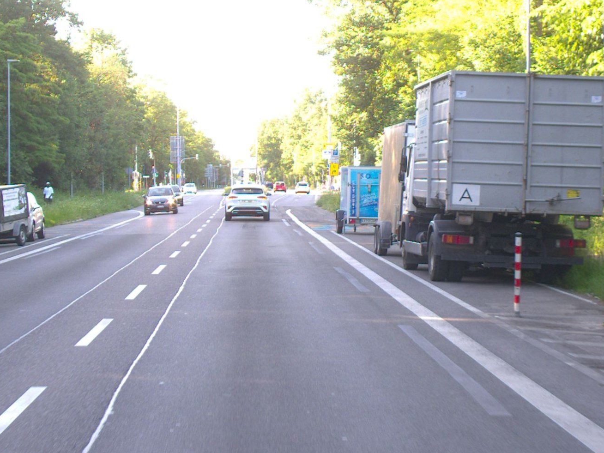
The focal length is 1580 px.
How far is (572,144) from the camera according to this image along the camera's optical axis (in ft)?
76.4

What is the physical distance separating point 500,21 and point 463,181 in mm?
45324

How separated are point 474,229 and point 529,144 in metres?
2.07

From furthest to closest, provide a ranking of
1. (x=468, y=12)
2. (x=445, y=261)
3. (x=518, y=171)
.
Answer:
1. (x=468, y=12)
2. (x=445, y=261)
3. (x=518, y=171)

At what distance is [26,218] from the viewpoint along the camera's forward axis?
1673 inches

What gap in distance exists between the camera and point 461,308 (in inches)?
769

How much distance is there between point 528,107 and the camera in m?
23.2

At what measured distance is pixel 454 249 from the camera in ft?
78.2

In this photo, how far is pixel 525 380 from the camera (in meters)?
12.4

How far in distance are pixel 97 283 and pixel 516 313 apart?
7.87m

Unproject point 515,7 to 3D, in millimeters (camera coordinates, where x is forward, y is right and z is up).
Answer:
(74659, 10054, 10246)

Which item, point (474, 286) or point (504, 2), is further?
point (504, 2)

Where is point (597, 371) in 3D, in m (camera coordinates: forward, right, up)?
(12.96, 2.40, -1.17)

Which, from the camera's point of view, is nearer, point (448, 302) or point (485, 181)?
point (448, 302)

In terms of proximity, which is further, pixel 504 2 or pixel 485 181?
pixel 504 2

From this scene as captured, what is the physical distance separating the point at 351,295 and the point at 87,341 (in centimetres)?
648

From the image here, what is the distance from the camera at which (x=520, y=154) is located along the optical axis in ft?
76.3

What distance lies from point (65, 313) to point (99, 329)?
225 centimetres

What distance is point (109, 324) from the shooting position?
1685cm

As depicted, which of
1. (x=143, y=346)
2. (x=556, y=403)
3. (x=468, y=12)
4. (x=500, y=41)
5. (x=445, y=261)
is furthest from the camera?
(x=468, y=12)

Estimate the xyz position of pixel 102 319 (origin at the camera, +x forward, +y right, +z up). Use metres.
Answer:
(17.59, -2.22, -1.03)

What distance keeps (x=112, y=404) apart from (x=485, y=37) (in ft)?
187

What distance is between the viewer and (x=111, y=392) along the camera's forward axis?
1144 centimetres
